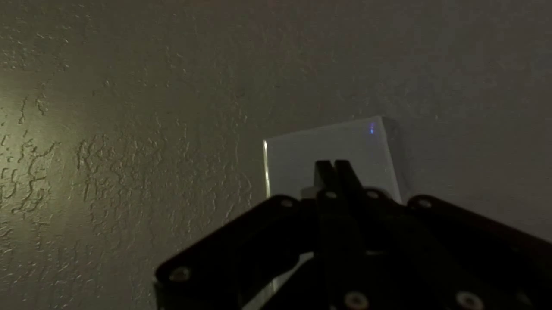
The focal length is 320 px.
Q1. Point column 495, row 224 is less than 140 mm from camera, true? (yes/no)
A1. yes

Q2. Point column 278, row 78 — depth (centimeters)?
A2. 23.9

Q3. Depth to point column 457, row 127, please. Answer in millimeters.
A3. 187

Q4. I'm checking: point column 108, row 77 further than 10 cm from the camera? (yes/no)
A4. yes

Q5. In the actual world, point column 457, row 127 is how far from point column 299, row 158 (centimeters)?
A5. 9.7

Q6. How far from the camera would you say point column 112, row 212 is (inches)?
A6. 9.7

